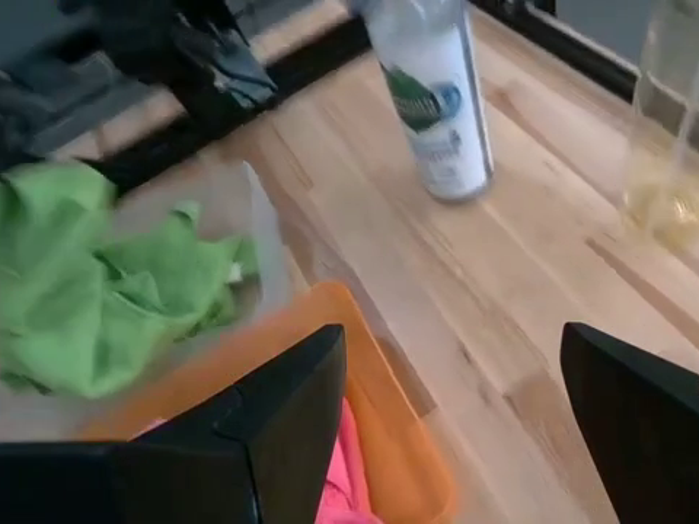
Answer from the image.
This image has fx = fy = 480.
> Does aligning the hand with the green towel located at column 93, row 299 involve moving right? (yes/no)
no
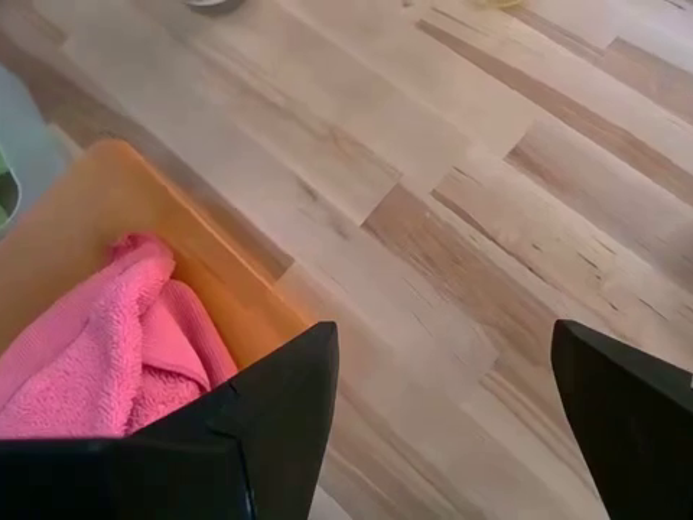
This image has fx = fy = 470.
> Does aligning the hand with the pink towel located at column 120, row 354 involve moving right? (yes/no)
no
